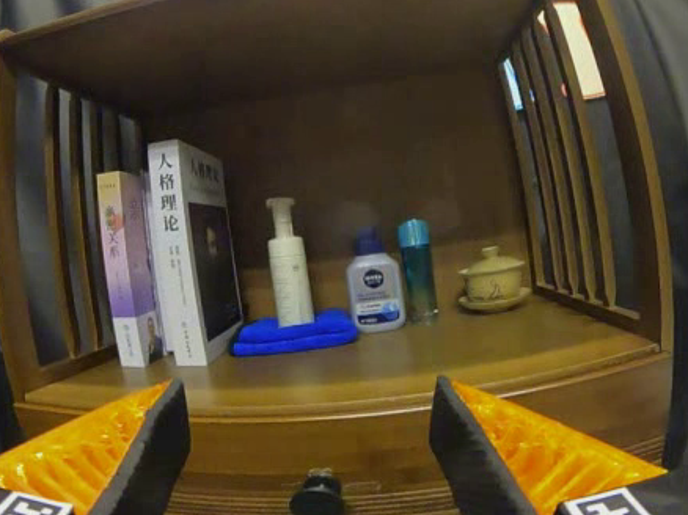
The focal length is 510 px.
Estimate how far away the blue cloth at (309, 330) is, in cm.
55.7
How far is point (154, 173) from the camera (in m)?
0.525
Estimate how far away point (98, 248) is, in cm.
55.0
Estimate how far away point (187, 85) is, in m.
0.624
